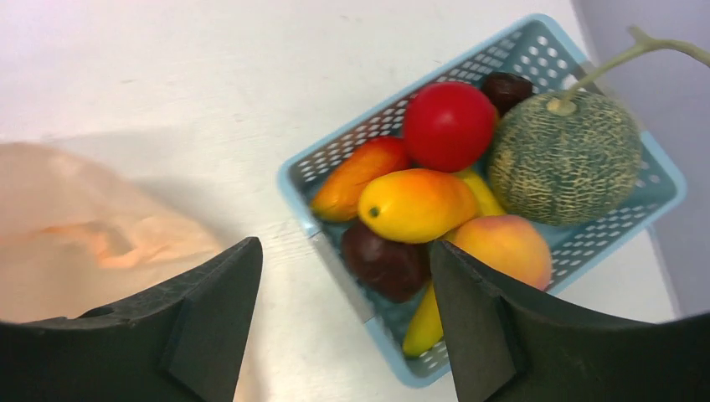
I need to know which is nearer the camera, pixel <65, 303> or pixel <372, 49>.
Pixel <65, 303>.
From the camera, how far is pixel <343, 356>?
0.356 meters.
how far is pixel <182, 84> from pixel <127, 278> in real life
0.217 meters.
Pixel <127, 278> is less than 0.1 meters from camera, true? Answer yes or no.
No.
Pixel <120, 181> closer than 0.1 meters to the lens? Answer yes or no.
No.
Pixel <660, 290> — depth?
0.372 meters.
